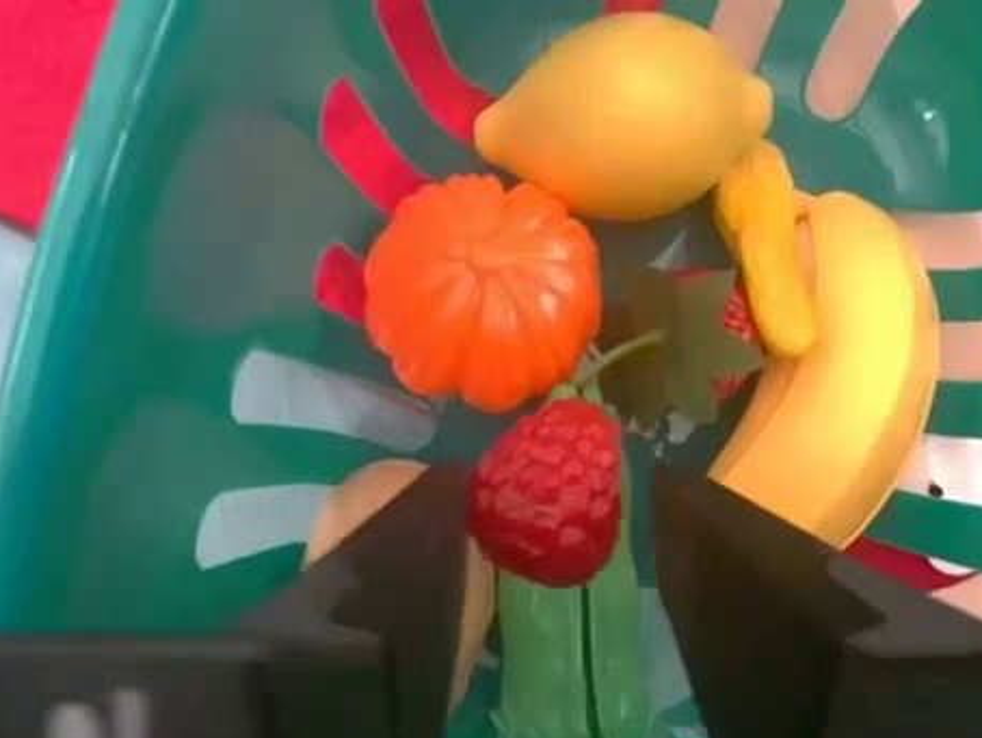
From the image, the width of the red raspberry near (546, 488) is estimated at 0.8 inches.
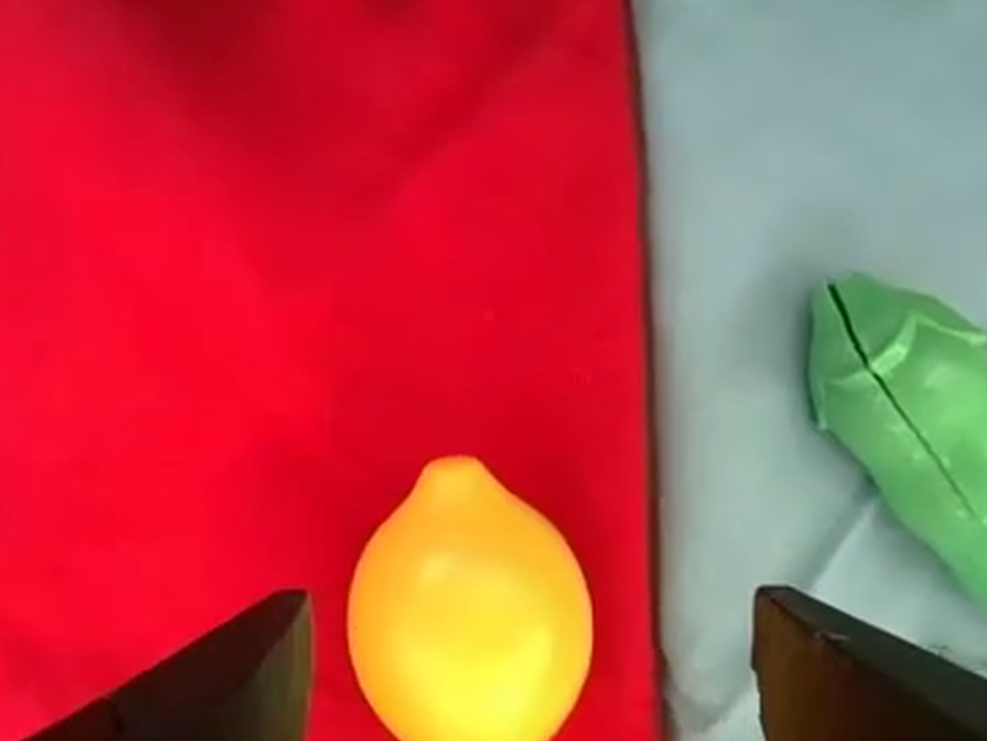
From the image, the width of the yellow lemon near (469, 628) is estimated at 1.7 inches.
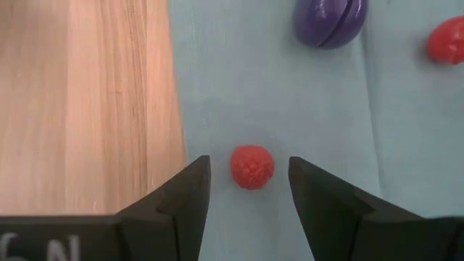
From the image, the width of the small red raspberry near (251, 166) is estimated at 0.8 inches.
